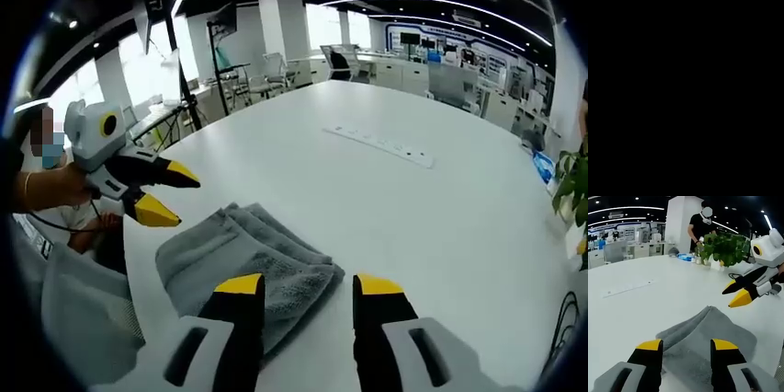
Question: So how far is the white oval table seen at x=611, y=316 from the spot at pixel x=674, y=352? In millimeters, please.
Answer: 239 millimeters.

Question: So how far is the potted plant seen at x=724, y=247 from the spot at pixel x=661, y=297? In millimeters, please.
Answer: 537 millimeters.

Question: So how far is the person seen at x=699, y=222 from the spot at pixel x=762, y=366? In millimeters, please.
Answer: 1780 millimeters.

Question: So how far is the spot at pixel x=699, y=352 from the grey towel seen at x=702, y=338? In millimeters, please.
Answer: 35 millimeters.

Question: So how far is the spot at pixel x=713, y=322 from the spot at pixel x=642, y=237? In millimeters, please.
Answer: 3560 millimeters.

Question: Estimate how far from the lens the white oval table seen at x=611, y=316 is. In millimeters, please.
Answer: 264 millimeters.

